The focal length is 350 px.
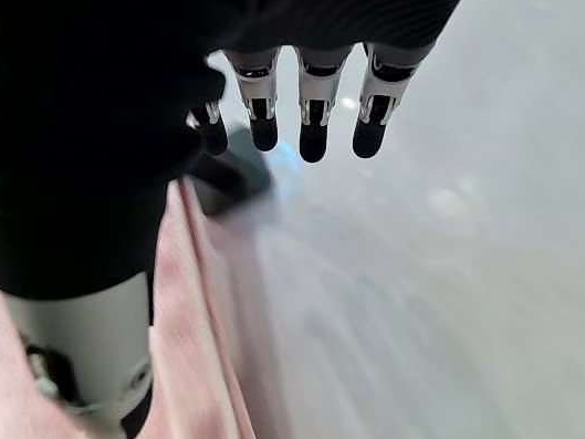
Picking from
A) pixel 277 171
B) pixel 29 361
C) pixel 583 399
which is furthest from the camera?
pixel 277 171

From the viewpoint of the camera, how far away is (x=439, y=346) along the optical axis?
25.5cm

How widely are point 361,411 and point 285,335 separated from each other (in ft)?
0.262

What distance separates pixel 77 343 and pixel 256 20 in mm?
66

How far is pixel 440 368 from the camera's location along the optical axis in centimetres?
25.2

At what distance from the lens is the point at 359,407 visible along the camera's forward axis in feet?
0.858

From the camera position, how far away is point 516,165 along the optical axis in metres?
0.262

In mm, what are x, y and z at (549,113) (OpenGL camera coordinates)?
(189, 78, -262)

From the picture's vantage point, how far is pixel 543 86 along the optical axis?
0.873ft

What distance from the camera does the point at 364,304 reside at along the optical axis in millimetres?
274

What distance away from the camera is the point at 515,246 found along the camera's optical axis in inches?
9.96

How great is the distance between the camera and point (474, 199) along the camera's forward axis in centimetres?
26.6

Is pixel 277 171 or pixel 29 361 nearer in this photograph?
pixel 29 361

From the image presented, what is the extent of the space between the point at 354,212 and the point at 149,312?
237 millimetres

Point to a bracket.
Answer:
[232, 175]

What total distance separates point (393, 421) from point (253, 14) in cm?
27.8

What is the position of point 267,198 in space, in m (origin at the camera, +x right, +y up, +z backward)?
(-0.023, 0.019, -0.315)

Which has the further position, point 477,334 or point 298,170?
point 298,170
